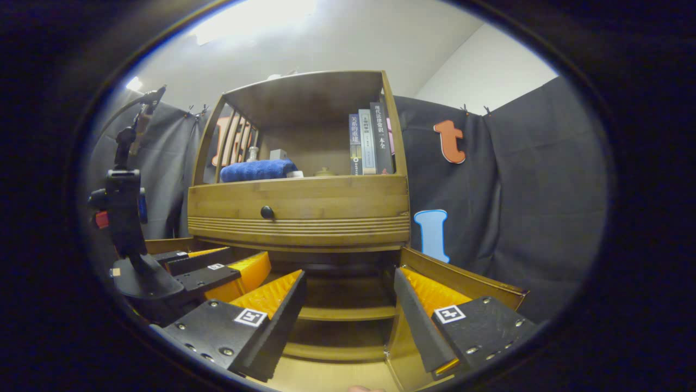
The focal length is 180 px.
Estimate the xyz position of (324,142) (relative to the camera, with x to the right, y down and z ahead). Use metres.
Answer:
(-0.099, -0.279, 0.700)

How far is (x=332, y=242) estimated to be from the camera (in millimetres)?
303

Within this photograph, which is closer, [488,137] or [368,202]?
[368,202]

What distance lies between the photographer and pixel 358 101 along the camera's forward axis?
54.6 cm

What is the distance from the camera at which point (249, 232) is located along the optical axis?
303 mm

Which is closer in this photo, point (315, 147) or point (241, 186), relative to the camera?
point (241, 186)

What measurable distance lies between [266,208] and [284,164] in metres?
0.13

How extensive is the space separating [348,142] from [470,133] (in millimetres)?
713

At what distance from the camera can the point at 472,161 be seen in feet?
2.39

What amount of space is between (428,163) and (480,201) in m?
0.37

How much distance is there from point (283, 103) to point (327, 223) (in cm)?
55.0

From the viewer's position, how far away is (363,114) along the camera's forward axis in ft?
1.58

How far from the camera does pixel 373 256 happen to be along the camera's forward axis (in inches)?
24.98

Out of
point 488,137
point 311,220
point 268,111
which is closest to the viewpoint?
point 311,220

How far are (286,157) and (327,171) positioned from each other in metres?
0.21

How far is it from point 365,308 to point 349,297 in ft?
0.26

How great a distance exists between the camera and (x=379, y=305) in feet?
1.30

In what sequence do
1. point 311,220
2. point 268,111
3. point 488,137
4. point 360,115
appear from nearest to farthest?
point 311,220, point 360,115, point 268,111, point 488,137

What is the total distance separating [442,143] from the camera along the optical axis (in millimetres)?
739

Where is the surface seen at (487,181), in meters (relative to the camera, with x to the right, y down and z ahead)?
(0.746, -0.114, 0.701)

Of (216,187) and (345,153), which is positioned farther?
(345,153)

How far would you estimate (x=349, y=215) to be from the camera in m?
0.31

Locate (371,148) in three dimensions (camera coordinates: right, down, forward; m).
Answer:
(0.065, -0.163, 0.455)
